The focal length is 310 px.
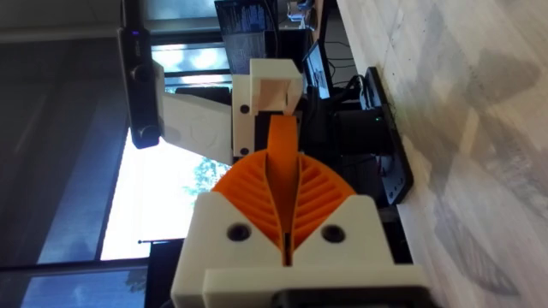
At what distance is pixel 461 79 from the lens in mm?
262

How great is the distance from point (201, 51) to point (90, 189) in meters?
1.65

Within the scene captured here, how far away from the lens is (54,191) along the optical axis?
2.26 meters

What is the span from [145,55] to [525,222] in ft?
1.14

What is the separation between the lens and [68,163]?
7.768 feet

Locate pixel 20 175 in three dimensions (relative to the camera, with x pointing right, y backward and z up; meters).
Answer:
(-1.892, -2.304, -0.194)

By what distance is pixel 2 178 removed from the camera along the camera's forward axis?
2286 mm

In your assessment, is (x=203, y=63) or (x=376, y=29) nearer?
(x=376, y=29)

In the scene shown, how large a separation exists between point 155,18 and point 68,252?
2158 mm

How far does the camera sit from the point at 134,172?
237.2 centimetres

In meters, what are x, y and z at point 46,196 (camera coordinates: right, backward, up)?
(-1.653, -2.236, -0.335)

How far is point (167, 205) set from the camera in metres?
2.27

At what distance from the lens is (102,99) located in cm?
268.0

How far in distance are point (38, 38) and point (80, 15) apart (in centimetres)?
47.2

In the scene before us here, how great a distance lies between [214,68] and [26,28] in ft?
5.71

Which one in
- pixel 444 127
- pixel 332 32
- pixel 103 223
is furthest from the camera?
pixel 332 32

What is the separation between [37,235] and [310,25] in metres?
2.21

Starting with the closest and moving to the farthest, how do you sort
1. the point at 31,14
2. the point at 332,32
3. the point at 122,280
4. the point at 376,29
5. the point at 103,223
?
the point at 376,29
the point at 122,280
the point at 103,223
the point at 332,32
the point at 31,14

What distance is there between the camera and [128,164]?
7.869ft

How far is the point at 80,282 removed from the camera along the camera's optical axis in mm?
1945

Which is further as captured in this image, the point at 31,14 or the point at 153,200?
the point at 31,14

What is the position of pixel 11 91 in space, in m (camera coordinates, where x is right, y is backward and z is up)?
(-2.283, -2.681, 0.496)

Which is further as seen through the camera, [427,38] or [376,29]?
[376,29]
